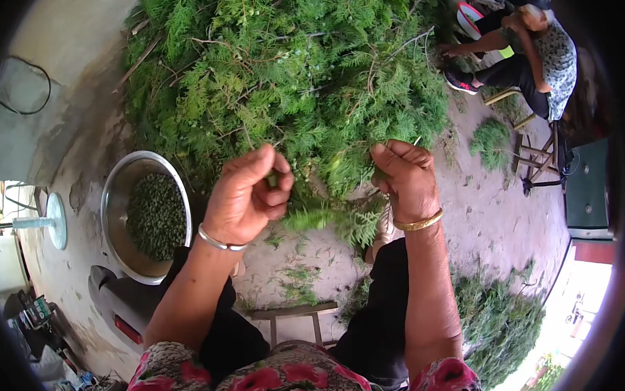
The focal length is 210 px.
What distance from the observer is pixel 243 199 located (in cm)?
21.0

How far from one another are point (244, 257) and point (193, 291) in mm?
500

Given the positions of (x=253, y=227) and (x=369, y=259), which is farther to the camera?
(x=369, y=259)

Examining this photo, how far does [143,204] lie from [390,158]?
84.8cm

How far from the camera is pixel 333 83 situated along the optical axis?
55.7 centimetres

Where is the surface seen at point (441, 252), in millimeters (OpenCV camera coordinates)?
(153, 68, 210)

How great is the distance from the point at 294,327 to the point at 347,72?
2.852ft

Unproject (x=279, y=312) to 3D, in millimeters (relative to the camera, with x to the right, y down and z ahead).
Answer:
(-113, 421, 671)

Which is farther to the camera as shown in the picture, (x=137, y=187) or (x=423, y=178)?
(x=137, y=187)

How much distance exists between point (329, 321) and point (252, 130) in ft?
2.383

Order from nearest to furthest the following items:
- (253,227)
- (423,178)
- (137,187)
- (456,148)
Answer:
(423,178) < (253,227) < (137,187) < (456,148)

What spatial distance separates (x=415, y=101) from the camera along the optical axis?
63.7 cm

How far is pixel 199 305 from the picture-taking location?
0.663 ft

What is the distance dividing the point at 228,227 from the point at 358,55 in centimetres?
47.6

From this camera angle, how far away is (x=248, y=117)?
574mm

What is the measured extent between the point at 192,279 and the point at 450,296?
0.317 metres

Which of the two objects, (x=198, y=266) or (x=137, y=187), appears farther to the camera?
(x=137, y=187)

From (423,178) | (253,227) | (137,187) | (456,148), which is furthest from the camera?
(456,148)

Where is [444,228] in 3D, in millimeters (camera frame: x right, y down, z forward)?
(530, 136, 722)

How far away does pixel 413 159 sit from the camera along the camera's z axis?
0.220 metres

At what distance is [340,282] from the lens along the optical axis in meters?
0.704

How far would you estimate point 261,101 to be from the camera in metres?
0.525

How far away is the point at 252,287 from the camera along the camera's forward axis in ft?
2.244
